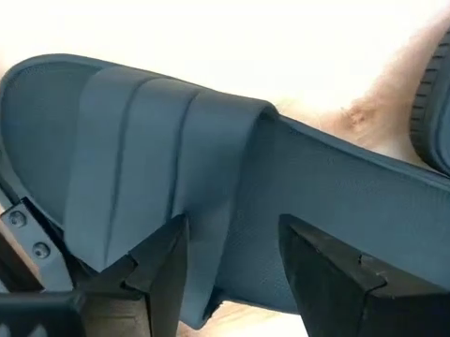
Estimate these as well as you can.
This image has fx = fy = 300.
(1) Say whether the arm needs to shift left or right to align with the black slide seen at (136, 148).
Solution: left
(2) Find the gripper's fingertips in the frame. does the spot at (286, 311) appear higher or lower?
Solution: lower
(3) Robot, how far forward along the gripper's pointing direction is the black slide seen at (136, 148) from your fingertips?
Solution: about 0.7cm
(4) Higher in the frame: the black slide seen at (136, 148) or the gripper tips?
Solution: the black slide seen at (136, 148)
